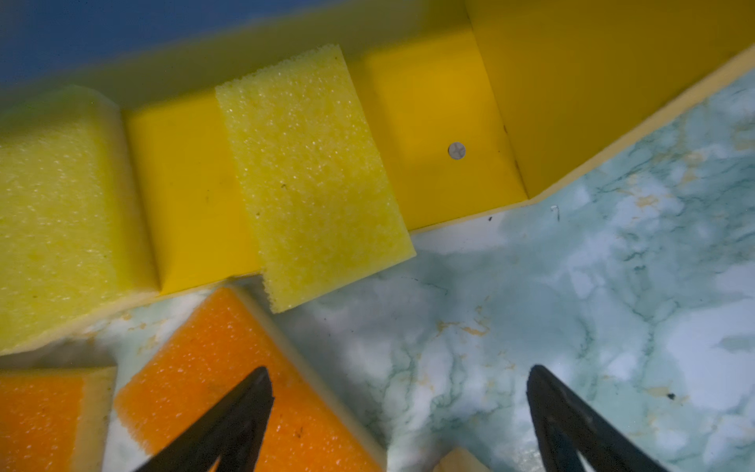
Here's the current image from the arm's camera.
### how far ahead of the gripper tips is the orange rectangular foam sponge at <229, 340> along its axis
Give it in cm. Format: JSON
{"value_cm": 3.0}

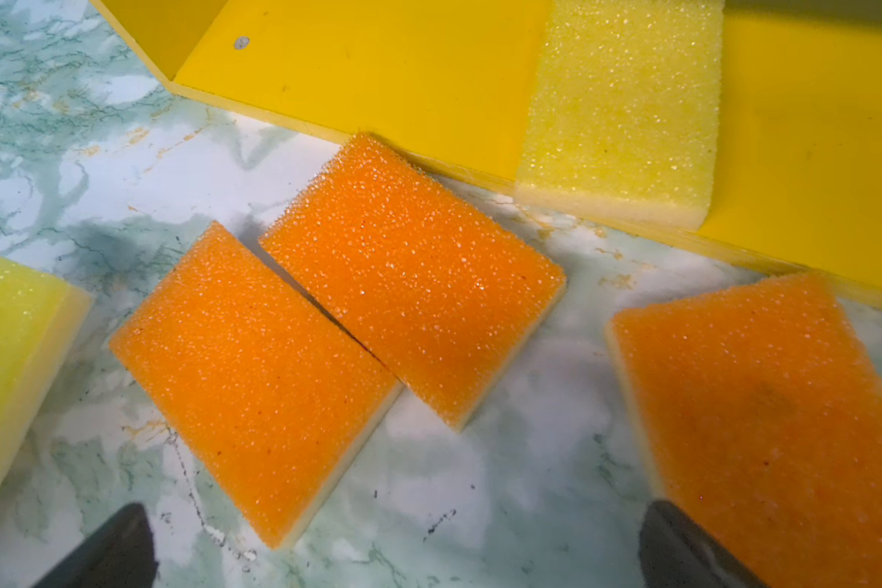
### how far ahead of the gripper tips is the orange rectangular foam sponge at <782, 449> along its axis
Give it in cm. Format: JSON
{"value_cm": 4.8}

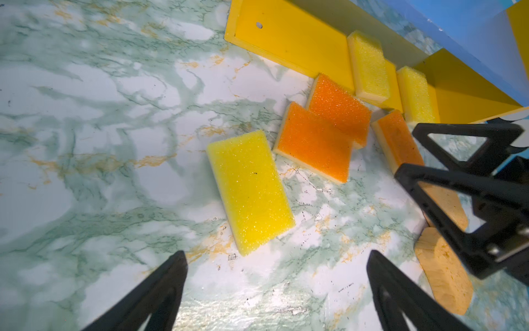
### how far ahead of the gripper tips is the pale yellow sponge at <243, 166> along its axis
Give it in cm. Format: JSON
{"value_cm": 12.2}

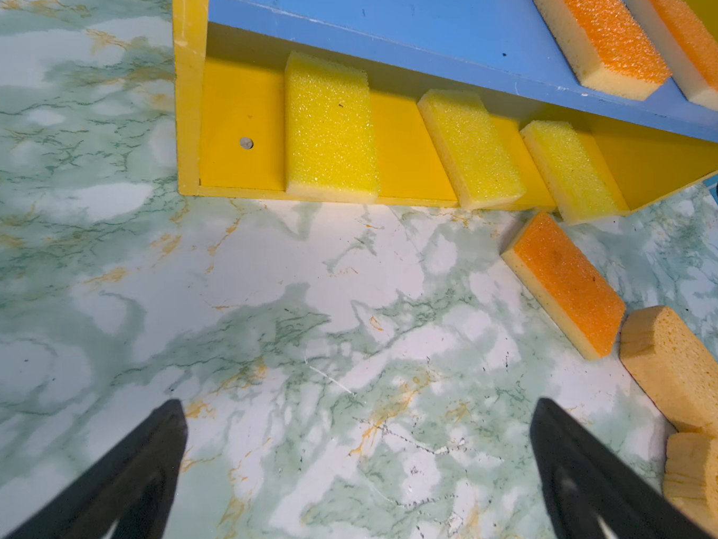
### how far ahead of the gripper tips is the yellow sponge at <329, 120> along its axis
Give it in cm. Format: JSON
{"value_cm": 21.6}

